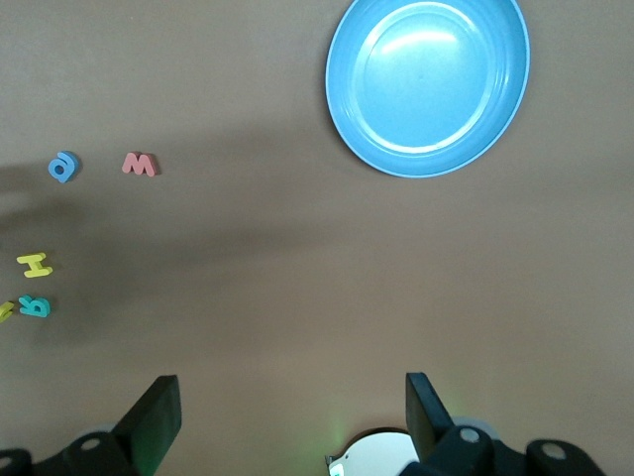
**how far ahead along the gripper direction is the blue plate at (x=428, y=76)
Roughly is fine.**
Something like 24 cm.

**How far vertically does the blue plate sit from the gripper's forward line, in the gripper's own frame? Roughly is fine.**
20 cm up relative to the gripper axis.

**Is the blue plate sitting left or right of the fingertips?**
Right, judging by the image.

